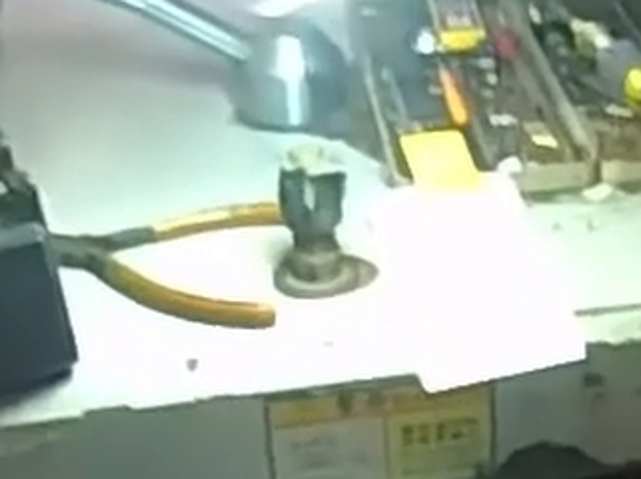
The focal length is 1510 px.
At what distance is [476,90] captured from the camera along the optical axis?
2.383 ft

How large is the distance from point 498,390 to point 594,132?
15.6 cm

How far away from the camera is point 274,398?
0.556 m

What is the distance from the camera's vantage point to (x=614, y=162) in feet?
2.141

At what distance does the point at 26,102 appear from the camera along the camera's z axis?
3.031 ft

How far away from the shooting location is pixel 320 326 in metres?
0.567

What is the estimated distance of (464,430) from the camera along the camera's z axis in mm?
567

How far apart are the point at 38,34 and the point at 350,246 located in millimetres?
369

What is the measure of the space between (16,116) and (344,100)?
10.44 inches

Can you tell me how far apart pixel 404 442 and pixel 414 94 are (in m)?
0.214

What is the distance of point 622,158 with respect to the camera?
660 mm

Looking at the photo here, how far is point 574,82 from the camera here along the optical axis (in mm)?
730

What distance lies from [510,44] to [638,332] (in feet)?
0.806

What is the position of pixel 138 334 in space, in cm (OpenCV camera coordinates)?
(-6.8, 3.6, 57.6)

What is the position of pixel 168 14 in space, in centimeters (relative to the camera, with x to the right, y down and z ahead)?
(-6.9, -10.3, 71.0)

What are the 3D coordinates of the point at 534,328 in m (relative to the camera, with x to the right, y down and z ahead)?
(0.079, 0.033, 0.555)

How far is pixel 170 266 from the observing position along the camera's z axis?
604 mm
